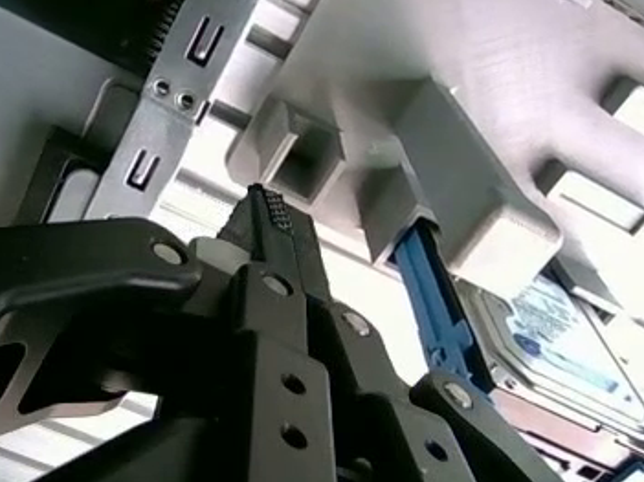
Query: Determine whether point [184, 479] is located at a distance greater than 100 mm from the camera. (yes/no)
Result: no
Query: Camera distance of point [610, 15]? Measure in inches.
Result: 13.7 in
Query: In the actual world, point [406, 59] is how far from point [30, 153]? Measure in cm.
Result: 20.3 cm
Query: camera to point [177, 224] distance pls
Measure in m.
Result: 0.385 m
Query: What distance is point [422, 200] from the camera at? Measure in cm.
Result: 35.0 cm
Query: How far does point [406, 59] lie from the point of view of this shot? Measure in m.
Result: 0.349 m
